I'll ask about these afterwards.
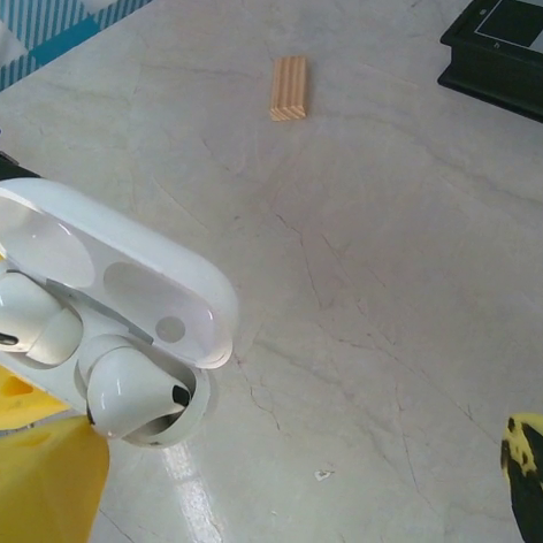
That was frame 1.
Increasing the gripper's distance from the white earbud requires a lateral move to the right.
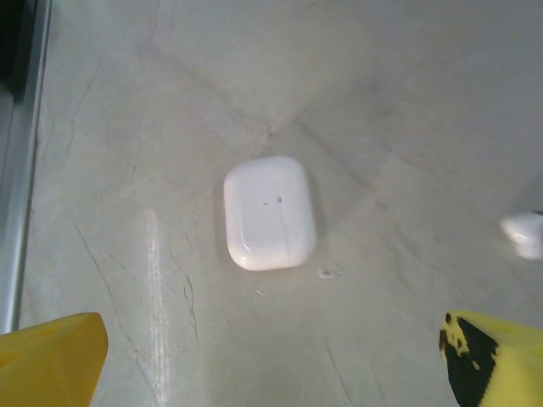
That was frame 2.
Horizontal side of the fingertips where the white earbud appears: right
